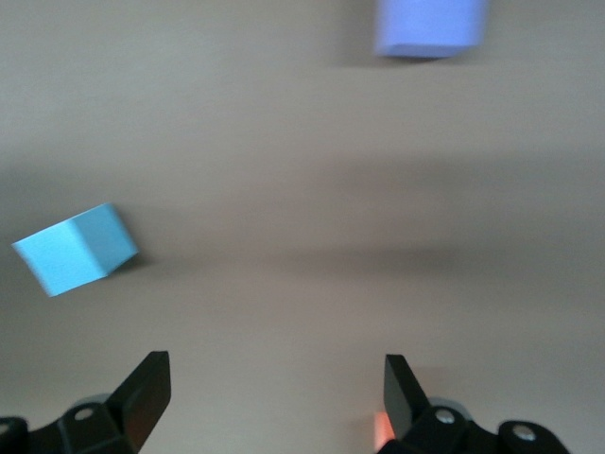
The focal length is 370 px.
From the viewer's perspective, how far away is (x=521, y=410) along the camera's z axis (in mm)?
429

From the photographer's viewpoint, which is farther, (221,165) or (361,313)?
(361,313)

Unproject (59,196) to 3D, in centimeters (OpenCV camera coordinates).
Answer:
(-25.6, -3.4, 37.7)

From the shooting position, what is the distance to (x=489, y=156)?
34.2cm

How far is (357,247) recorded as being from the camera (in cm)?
37.7

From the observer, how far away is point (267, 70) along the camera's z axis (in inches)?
12.96

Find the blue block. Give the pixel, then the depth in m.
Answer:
[76,249], 0.328 m

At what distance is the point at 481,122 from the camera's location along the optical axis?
0.33 meters

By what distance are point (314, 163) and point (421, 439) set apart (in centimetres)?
28.4

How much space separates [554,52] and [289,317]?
0.35 meters

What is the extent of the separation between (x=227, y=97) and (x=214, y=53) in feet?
0.13

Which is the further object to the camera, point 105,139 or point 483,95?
point 105,139

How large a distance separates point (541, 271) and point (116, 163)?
0.45 m

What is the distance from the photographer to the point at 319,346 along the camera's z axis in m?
0.42

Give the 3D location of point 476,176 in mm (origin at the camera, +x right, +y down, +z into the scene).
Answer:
(165, -50, 348)

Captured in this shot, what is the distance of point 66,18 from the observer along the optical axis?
0.32 meters

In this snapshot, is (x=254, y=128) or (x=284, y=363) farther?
(x=284, y=363)

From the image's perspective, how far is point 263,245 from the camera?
1.253ft
